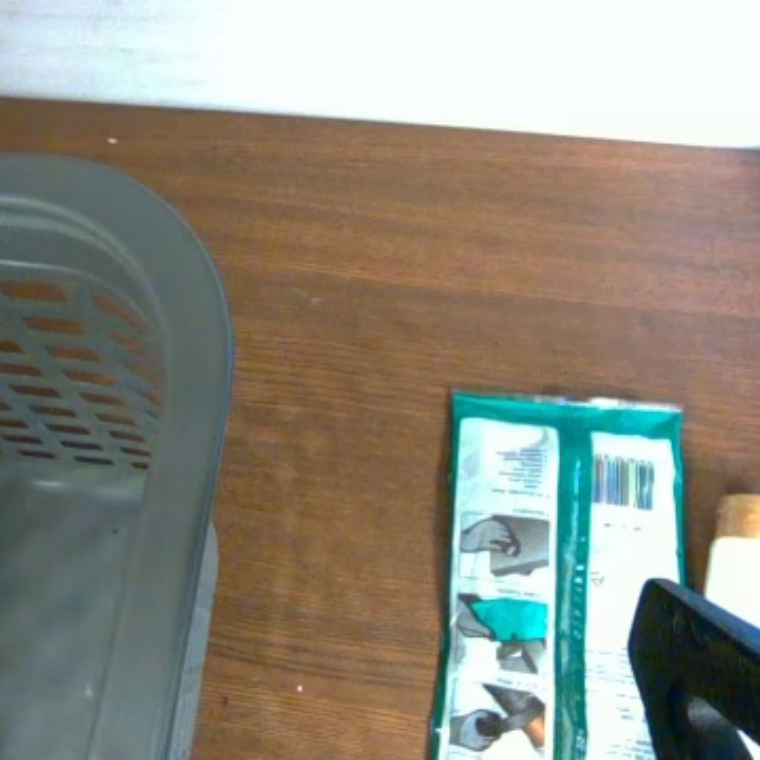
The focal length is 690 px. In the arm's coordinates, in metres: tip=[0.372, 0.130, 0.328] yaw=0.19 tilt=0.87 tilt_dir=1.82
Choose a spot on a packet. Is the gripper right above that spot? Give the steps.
Packet: at (564, 465)
Spot straight below the gripper: (334, 665)
Error right in the image: about 0.144 m
Error up in the image: about 0.116 m
Image right, in the arm's axes = (cos(yaw), sin(yaw)) = (cos(0.19), sin(0.19)) = (0.982, 0.189)
Image up, in the arm's axes = (-sin(yaw), cos(yaw)) = (-0.189, 0.982)
Move = error right * image right + error up * image up = 0.144 * (0.982, 0.189) + 0.116 * (-0.189, 0.982) = (0.119, 0.141) m
New position = tip + move = (0.372, 0.130) + (0.119, 0.141) = (0.491, 0.271) m
Length of the move = sqrt(0.119^2 + 0.141^2) = 0.185 m
Lined up (within 0.02 m)? 0.185 >= 0.02, so no
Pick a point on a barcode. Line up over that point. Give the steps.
Barcode: at (621, 478)
Spot straight below the gripper: (334, 665)
Error right in the image: about 0.177 m
Error up in the image: about 0.106 m
Image right, in the arm's axes = (cos(yaw), sin(yaw)) = (cos(0.19), sin(0.19)) = (0.982, 0.189)
Image up, in the arm's axes = (-sin(yaw), cos(yaw)) = (-0.189, 0.982)
Move = error right * image right + error up * image up = 0.177 * (0.982, 0.189) + 0.106 * (-0.189, 0.982) = (0.154, 0.138) m
New position = tip + move = (0.372, 0.130) + (0.154, 0.138) = (0.526, 0.268) m
Length of the move = sqrt(0.154^2 + 0.138^2) = 0.207 m
Lined up already (within 0.02 m)? 0.207 >= 0.02, so no
